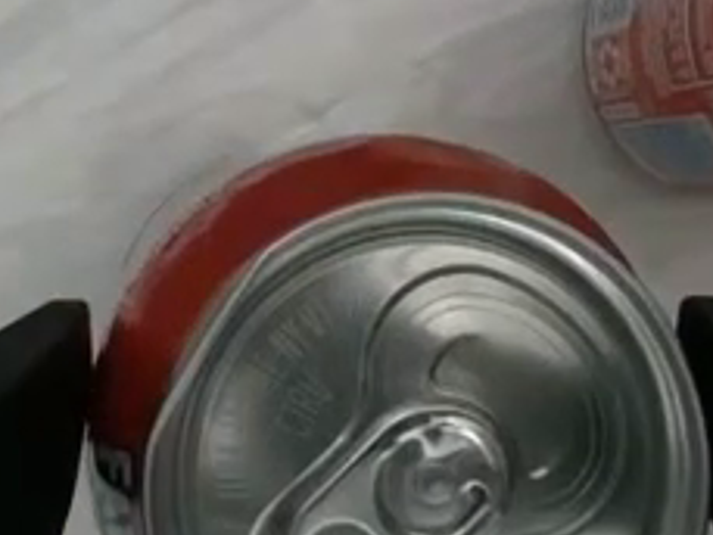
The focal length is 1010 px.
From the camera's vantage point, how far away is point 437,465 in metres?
0.093

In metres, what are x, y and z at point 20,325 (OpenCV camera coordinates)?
(-0.033, 0.006, 0.097)

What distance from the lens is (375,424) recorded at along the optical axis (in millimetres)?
92

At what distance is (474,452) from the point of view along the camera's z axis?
0.306 ft

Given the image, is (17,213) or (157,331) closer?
(157,331)

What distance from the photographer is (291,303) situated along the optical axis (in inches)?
3.51

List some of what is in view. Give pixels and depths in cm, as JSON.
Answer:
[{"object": "upright can", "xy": [400, 452], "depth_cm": 9.2}]

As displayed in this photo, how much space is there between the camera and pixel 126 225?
20.3cm

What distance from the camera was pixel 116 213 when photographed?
202 millimetres

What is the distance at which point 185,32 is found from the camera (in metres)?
0.201

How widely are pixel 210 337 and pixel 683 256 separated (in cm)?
16.1

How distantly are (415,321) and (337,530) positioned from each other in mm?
20

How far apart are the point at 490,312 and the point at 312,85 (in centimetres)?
12.3

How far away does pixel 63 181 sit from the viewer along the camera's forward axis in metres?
0.200

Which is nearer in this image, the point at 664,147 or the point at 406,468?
the point at 406,468

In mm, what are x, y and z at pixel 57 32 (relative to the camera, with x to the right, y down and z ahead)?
(-60, -47, 196)

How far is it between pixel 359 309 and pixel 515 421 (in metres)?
0.017
